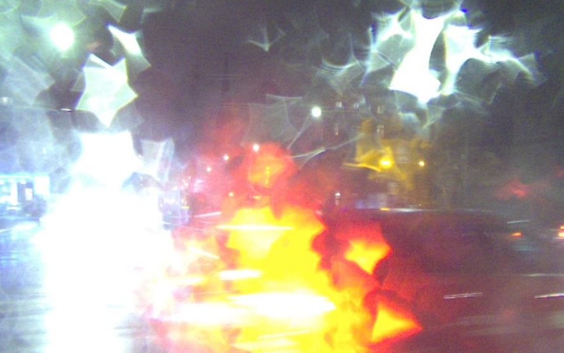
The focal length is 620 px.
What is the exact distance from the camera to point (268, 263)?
3.69 meters

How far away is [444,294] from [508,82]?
56.2 metres

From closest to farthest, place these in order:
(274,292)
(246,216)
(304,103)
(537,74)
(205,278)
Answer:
1. (274,292)
2. (205,278)
3. (246,216)
4. (304,103)
5. (537,74)

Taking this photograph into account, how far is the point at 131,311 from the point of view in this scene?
8524mm

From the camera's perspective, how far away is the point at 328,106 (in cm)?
3009

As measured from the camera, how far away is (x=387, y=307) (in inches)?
154

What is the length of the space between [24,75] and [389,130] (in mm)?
37027

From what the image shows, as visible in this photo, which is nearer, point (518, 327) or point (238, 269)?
point (238, 269)

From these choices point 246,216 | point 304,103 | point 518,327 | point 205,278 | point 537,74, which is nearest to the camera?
point 205,278

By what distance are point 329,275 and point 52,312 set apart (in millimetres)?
5640

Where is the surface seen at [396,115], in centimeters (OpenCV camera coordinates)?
(534, -272, 3027)

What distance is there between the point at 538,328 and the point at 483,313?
69 centimetres

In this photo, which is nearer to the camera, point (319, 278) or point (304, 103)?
point (319, 278)

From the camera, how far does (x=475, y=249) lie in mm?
4677

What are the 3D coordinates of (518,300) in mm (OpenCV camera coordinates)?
(1733, 881, 4767)

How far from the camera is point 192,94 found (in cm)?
2795

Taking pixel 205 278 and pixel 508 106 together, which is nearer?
pixel 205 278

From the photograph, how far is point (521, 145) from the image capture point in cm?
5491

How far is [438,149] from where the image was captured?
30.1 meters

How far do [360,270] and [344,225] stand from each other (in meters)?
0.31

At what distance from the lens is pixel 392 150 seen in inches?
1195

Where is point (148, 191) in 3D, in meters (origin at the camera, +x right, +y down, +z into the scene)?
(-5.00, 0.55, 22.85)

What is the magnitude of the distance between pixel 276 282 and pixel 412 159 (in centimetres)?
2742
